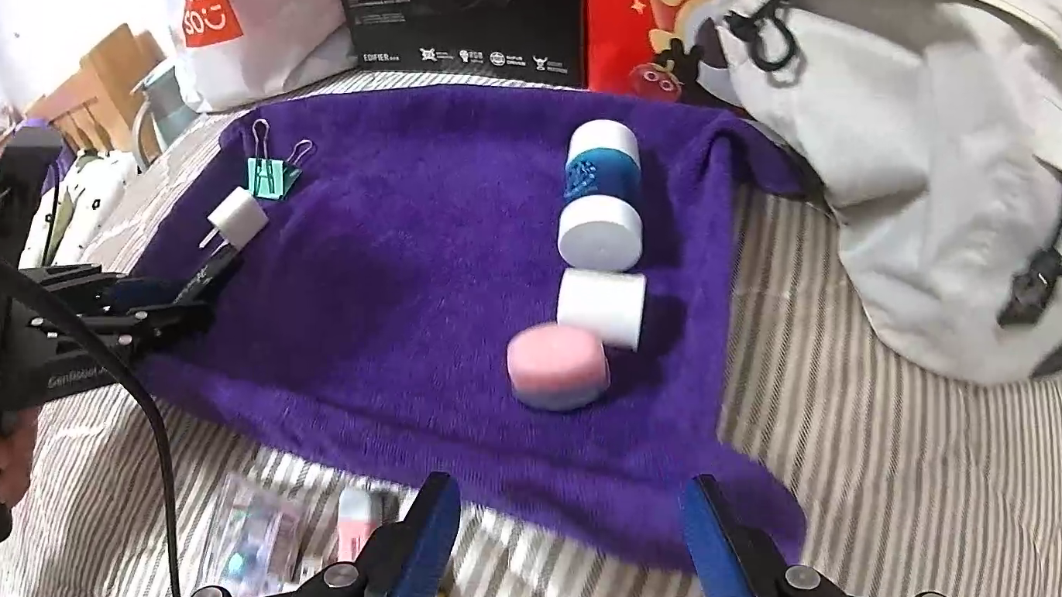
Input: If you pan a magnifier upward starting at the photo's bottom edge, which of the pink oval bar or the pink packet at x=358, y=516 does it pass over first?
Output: the pink packet
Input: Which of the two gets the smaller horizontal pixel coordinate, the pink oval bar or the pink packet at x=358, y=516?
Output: the pink packet
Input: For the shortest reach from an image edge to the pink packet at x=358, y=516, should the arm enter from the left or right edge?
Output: left
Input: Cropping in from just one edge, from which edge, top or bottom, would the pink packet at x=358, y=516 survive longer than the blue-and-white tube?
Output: top
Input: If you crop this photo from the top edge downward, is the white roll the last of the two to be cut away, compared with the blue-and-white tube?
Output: yes
